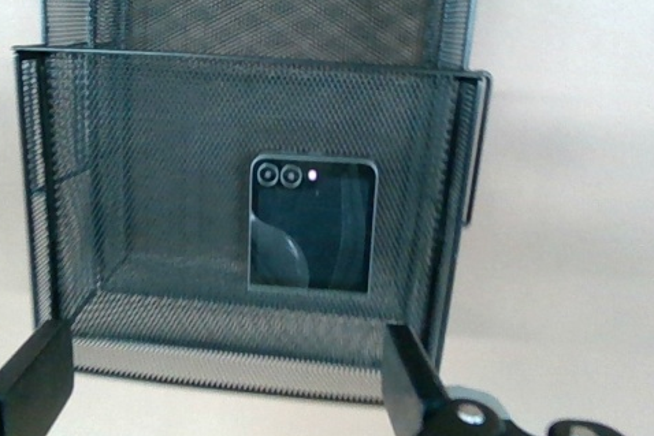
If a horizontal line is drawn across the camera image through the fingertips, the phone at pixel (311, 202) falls above it.
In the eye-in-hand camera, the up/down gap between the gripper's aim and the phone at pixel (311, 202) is 11 millimeters up.
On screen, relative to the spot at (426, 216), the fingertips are lower.
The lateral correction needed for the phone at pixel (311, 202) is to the right.
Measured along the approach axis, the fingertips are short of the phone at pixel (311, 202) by 138 millimeters.
